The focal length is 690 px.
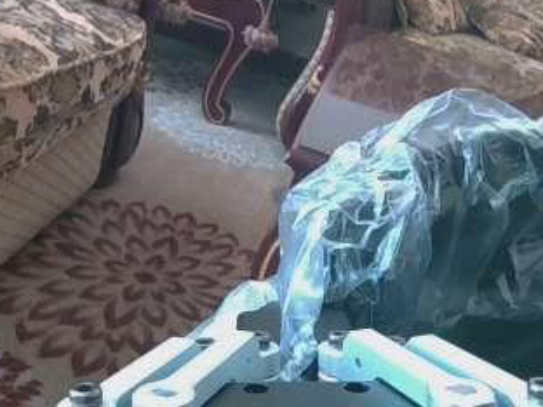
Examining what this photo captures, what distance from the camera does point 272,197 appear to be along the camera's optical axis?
1731 millimetres

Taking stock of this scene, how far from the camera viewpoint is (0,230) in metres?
1.051

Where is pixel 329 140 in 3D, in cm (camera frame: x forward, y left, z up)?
(73.2, -6.2, 6.8)

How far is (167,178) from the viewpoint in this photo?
1651 mm

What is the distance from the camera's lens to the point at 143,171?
1.650 m

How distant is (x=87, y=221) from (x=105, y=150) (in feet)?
0.505

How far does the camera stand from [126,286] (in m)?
1.243

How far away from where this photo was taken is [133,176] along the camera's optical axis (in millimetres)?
1608

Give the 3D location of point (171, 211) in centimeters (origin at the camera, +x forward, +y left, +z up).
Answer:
(152.3, 22.4, -1.6)

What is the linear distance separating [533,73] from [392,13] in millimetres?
389

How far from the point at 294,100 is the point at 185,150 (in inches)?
13.38

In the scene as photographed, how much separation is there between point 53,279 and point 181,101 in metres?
1.039

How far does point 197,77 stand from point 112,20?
123.7cm

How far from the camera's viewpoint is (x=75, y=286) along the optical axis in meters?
1.201

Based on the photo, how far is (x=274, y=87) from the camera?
99.55 inches

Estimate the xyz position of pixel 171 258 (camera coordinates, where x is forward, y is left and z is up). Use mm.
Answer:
(1365, 200, -108)

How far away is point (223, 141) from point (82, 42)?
0.953 meters

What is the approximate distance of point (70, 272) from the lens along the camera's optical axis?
1.231m
